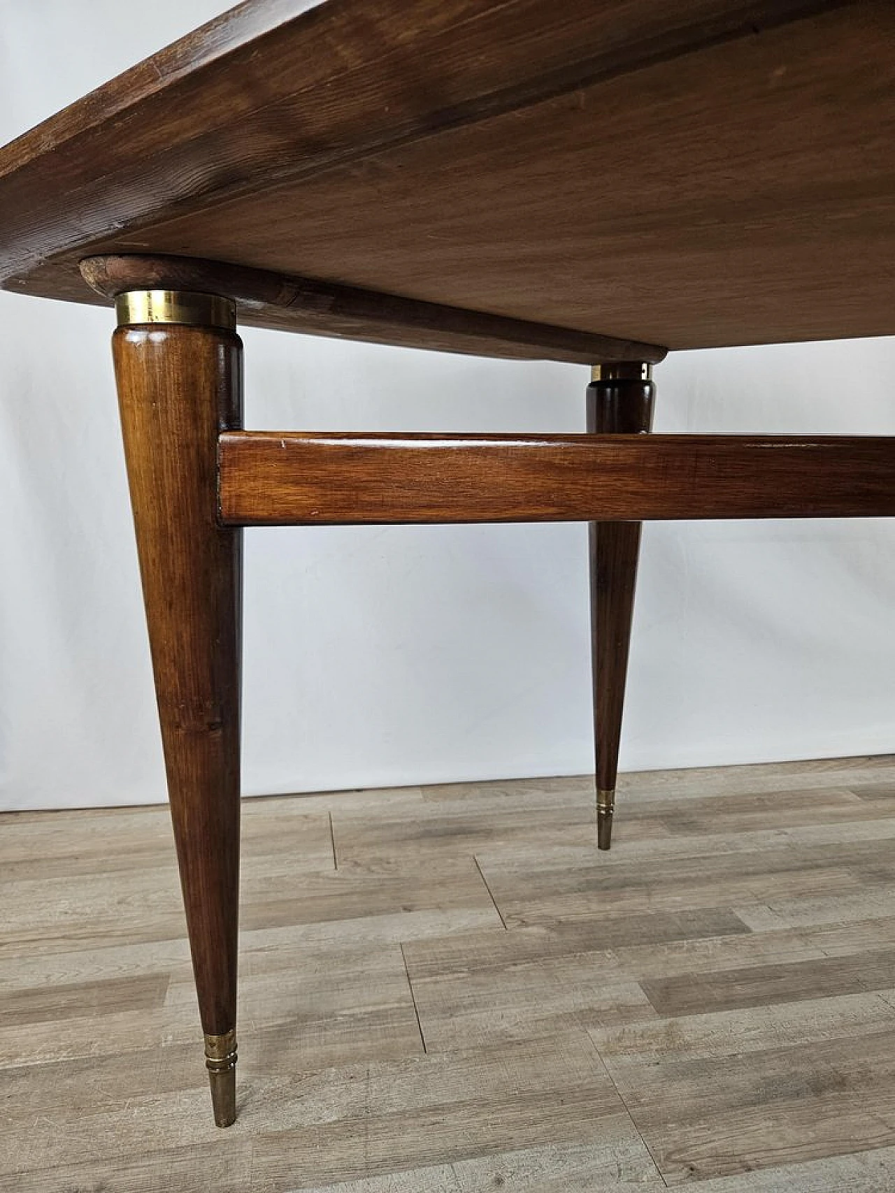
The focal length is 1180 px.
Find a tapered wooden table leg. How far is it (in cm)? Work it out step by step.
Location: (190, 613)
Endpoints: (166, 291), (226, 1120)
Size in the image = sqrt((226 - 166)^2 + (1120 - 291)^2) = 831 px
Actual size ≈ 62.3 cm
Depth = focal length * actual size / size in the image = 1180 * 62.3 / 831 = 88.5 cm
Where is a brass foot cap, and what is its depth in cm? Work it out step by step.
Location: (222, 1075)
Endpoints: (219, 1036), (224, 1125)
Size in the image = sqrt((224 - 219)^2 + (1125 - 1036)^2) = 89 px
Actual size ≈ 7.5 cm
Depth = focal length * actual size / size in the image = 1180 * 7.5 / 89 = 99.4 cm
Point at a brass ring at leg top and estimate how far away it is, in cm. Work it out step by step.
Location: (175, 308)
Endpoints: (115, 305), (235, 313)
Size in the image = sqrt((235 - 115)^2 + (313 - 305)^2) = 120 px
Actual size ≈ 8.9 cm
Depth = focal length * actual size / size in the image = 1180 * 8.9 / 120 = 87.5 cm
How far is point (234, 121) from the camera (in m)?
0.67
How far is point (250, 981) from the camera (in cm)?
123.8
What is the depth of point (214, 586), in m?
0.89
